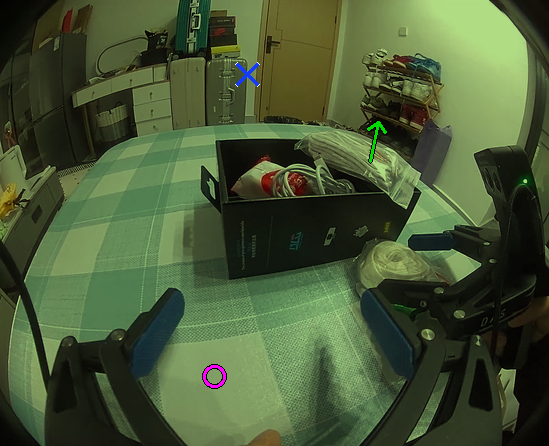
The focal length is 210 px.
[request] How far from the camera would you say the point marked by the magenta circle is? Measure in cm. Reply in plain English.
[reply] Maybe 10.5 cm.
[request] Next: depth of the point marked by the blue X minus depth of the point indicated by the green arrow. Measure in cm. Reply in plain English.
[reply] Just about 29.8 cm.
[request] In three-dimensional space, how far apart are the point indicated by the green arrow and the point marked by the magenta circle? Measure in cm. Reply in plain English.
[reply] I get 196.3 cm.
